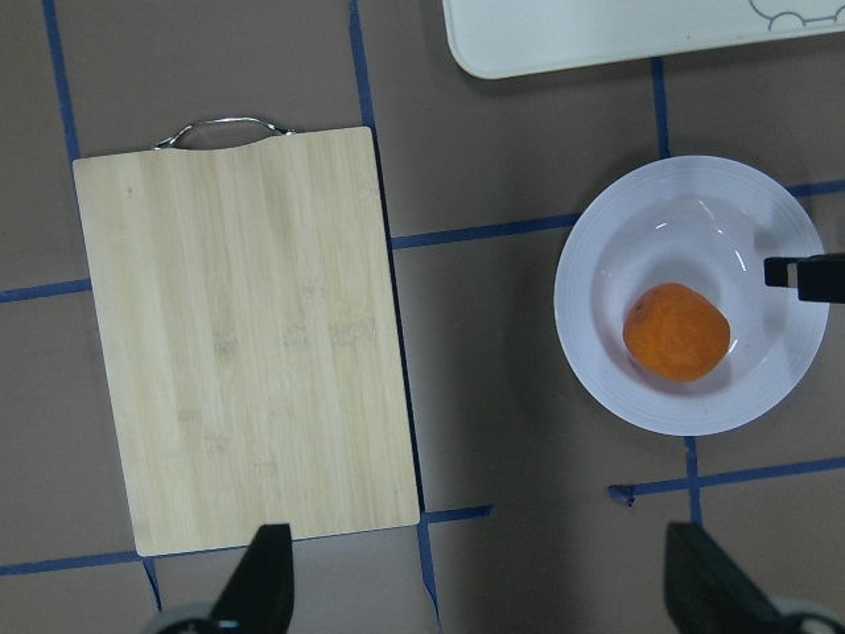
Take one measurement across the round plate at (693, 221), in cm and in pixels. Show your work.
Physical size ≈ 22.6 cm
Edge pixels: (679, 158), (700, 433)
Size in pixels = sqrt((700 - 679)^2 + (433 - 158)^2) = 276 px
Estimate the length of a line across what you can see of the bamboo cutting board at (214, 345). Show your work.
Physical size ≈ 24.3 cm
Edge pixels: (105, 360), (395, 322)
Size in pixels = sqrt((395 - 105)^2 + (360 - 322)^2) = 292 px
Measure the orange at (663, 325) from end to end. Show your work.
Physical size ≈ 7.6 cm
Edge pixels: (634, 305), (719, 362)
Size in pixels = sqrt((719 - 634)^2 + (362 - 305)^2) = 102 px
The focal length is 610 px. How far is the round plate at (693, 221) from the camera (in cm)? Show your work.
Depth = focal length * physical size / size in pixels = 610 * 22.6 / 276 = 49.9 cm
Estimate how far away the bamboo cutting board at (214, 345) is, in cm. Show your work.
Depth = focal length * physical size / size in pixels = 610 * 24.3 / 292 = 50.8 cm
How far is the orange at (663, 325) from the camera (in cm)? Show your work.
Depth = focal length * physical size / size in pixels = 610 * 7.6 / 102 = 45.5 cm
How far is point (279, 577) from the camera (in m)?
0.135
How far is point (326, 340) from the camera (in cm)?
50.8
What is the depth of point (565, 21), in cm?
49.4
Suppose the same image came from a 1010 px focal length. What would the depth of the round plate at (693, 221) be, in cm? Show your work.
Depth = focal length * physical size / size in pixels = 1010 * 22.6 / 276 = 82.7 cm
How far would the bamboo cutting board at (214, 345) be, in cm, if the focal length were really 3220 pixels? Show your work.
Depth = focal length * physical size / size in pixels = 3220 * 24.3 / 292 = 268.0 cm
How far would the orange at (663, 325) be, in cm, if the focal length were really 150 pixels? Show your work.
Depth = focal length * physical size / size in pixels = 150 * 7.6 / 102 = 11.2 cm
